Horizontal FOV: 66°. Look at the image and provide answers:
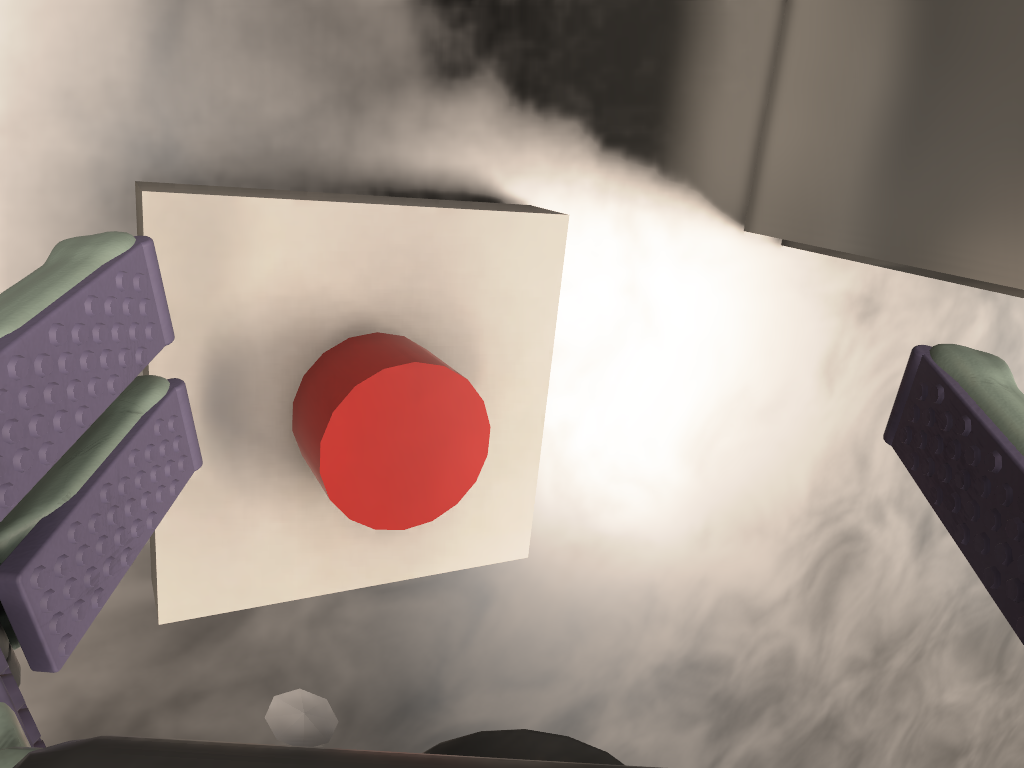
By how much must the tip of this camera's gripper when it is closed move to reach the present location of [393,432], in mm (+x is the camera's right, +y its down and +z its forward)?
(-35, 14, 71)

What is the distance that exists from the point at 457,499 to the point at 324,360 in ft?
0.175

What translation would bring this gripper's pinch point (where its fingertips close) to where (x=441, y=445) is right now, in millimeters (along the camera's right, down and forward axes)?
(-23, 18, 79)

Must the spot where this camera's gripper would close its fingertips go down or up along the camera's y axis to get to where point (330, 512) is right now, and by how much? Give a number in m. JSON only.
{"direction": "down", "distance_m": 0.040}

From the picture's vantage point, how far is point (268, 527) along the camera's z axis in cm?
22.8

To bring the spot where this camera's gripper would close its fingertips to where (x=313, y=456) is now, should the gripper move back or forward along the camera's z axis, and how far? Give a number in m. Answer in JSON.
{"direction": "forward", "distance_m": 0.070}

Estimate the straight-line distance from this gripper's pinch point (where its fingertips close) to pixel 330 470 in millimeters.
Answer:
86

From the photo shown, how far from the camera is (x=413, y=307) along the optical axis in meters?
0.228

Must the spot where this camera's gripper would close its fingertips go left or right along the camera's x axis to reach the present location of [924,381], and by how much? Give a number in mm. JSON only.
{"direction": "right", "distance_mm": 60}

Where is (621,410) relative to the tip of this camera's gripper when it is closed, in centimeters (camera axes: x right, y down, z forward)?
(4.0, 1.2, 17.8)

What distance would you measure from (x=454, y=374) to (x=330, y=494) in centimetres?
4.4

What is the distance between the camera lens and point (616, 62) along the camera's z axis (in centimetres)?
26.2

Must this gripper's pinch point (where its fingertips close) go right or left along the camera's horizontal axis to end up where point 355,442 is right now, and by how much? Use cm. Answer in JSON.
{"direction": "left", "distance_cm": 4.4}

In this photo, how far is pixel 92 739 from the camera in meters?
0.023

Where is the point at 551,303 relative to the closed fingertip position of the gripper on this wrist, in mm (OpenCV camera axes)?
(9, -24, 117)

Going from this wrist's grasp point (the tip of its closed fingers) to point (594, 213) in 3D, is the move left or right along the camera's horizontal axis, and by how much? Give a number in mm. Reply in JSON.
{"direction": "right", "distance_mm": 25}

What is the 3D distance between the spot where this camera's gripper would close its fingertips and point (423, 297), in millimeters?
103

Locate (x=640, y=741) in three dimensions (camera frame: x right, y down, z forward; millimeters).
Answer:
(63, 174, 383)

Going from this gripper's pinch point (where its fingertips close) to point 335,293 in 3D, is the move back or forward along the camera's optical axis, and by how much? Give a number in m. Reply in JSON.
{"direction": "forward", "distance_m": 0.083}
